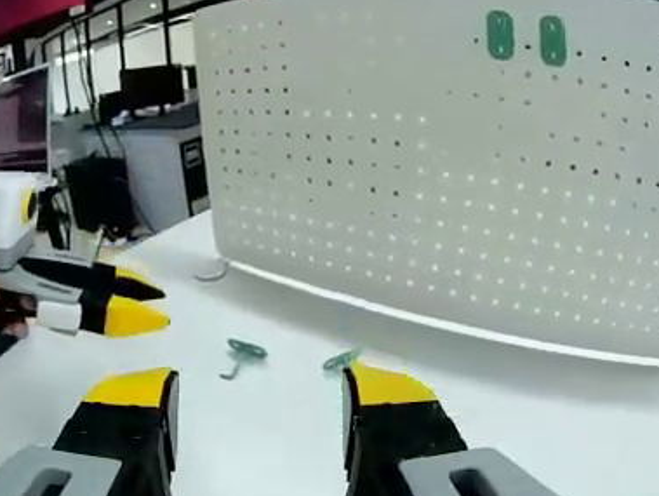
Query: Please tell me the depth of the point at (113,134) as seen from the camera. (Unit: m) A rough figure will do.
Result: 2.21 metres
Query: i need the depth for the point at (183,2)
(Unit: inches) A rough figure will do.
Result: 136 inches
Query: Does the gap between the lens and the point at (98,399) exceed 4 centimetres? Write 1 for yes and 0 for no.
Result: 1
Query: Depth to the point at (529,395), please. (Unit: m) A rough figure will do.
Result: 0.31 metres
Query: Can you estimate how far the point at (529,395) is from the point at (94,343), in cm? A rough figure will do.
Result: 48 centimetres
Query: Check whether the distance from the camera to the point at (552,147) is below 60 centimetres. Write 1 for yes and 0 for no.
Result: 1
